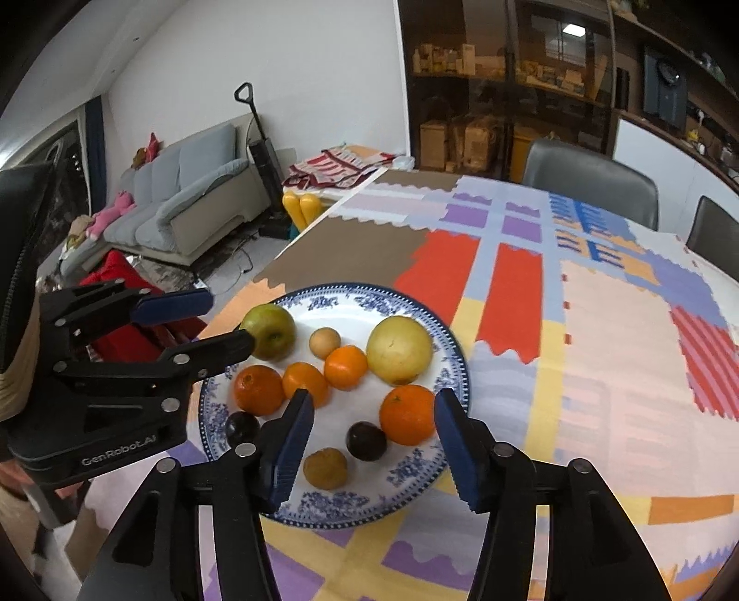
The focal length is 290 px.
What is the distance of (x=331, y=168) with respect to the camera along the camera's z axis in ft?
4.089

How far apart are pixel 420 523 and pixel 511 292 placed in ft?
0.761

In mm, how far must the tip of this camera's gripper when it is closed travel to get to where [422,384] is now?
86

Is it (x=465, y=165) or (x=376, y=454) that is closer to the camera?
(x=376, y=454)

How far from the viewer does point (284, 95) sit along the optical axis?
51.65 inches

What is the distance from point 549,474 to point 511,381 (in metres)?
0.149

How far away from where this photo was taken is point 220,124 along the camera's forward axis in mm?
1579

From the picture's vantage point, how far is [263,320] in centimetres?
21.2

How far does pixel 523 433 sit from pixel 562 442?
0.034m

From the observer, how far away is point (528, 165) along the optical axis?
482 mm

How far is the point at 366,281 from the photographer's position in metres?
0.304

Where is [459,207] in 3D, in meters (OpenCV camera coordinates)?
(0.136, -0.177, 0.415)

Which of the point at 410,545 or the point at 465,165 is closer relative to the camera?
the point at 410,545

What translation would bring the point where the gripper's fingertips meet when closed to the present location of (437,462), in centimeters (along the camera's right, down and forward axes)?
(3.9, 5.3, 3.0)

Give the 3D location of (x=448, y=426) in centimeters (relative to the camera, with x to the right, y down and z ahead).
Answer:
(2.7, 3.9, 9.5)

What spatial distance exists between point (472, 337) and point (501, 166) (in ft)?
3.897

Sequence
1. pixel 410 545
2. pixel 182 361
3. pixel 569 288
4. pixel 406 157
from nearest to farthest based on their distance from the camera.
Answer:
pixel 182 361 → pixel 410 545 → pixel 569 288 → pixel 406 157

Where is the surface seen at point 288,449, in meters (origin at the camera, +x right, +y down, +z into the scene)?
(-0.027, 0.041, 0.081)

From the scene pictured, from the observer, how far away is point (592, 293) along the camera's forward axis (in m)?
0.261

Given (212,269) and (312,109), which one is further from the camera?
(212,269)

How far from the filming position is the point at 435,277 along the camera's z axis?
299 mm

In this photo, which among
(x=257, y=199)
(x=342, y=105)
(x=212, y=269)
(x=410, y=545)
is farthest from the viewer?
(x=257, y=199)

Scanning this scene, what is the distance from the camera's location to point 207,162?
1619mm

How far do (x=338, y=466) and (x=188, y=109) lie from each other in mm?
2830

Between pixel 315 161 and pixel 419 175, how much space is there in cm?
101.1

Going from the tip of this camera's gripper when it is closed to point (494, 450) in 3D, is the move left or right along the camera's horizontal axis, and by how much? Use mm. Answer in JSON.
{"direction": "right", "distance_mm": 36}

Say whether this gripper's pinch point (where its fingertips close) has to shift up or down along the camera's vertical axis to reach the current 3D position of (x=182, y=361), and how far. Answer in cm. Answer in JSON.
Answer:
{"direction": "up", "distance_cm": 1.9}
